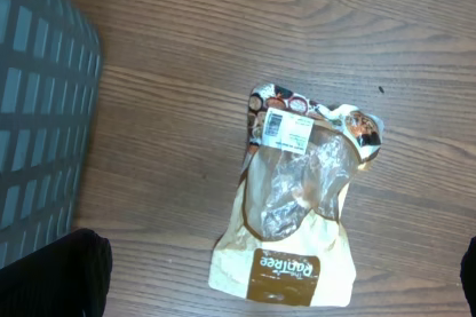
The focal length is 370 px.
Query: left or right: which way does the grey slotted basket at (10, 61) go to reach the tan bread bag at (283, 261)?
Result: right
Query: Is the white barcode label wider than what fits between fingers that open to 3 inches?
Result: No
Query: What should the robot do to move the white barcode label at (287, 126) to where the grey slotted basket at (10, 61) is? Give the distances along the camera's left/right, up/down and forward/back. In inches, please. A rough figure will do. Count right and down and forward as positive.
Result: (-6, -2, -7)
